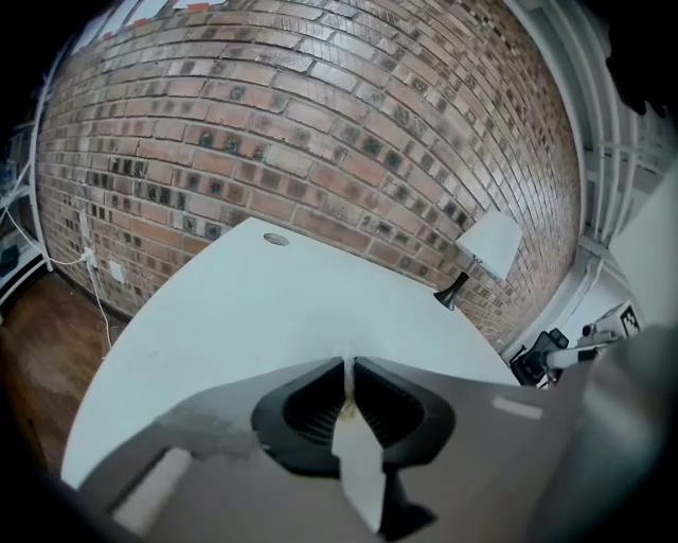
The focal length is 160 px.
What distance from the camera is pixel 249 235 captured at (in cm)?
29.1

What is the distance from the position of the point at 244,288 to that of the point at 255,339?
0.07 meters

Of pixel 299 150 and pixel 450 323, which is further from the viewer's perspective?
pixel 450 323

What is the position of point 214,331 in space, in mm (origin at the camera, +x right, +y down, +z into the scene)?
(-119, 50, 120)

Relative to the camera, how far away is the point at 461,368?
23.9 centimetres

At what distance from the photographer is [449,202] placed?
1.469 feet

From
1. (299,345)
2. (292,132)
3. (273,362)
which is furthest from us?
(292,132)

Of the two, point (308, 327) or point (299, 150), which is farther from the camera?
point (299, 150)

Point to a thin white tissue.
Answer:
[346,361]

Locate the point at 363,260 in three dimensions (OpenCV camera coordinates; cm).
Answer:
(6.4, -5.4, 49.7)

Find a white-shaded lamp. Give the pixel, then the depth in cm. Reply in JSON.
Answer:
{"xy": [492, 246], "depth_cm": 37.0}

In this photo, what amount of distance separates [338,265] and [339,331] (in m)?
0.20

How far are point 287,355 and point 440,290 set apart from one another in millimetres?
718

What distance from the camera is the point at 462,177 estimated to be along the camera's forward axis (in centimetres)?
40.6

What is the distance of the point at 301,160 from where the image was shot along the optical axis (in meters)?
0.33

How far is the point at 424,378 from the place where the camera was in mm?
68

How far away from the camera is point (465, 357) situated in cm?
27.9

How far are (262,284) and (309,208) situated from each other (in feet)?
0.91

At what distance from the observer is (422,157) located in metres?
0.36
